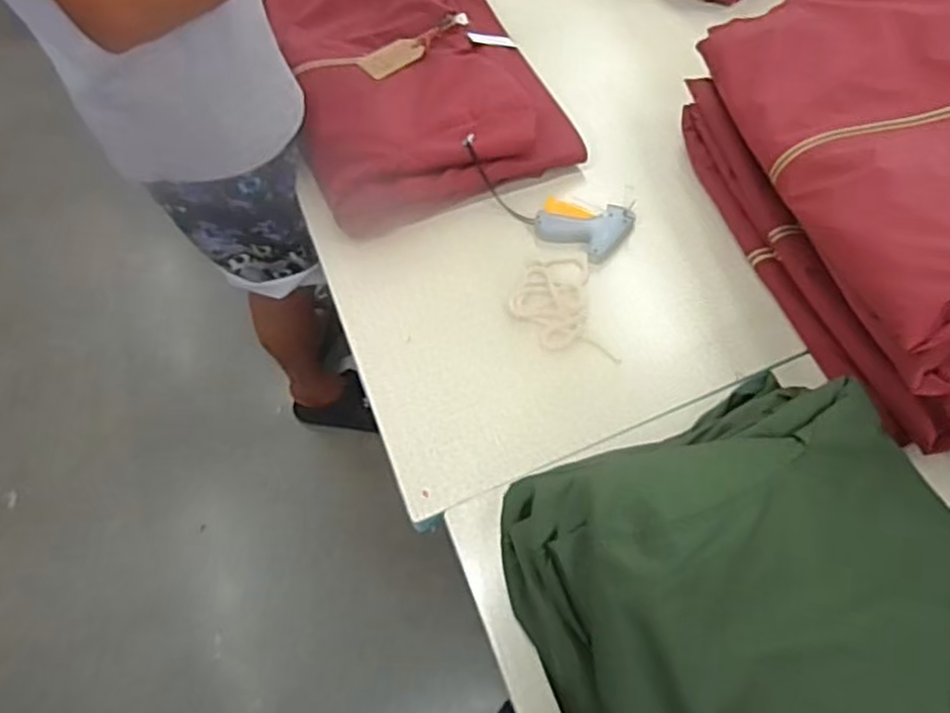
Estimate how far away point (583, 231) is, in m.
0.930
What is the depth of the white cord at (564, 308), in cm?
86.6
